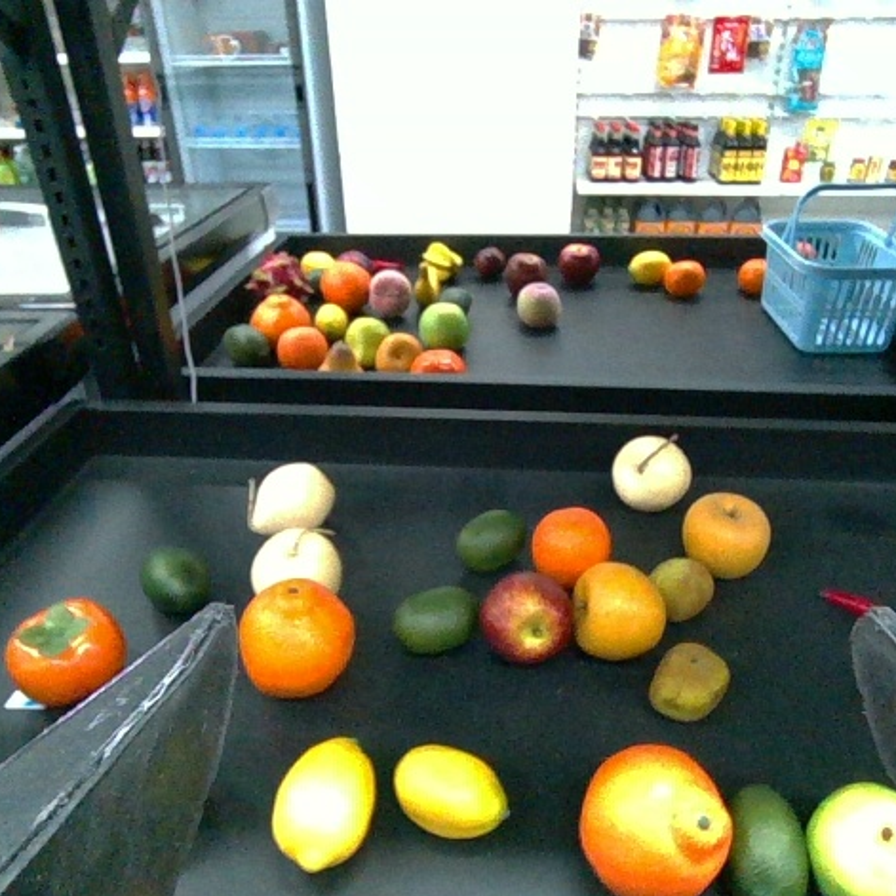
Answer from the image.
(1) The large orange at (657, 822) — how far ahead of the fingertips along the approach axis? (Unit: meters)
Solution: 0.213 m in the pointing direction.
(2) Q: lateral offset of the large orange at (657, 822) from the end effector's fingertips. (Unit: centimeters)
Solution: Something like 10.1 cm right.
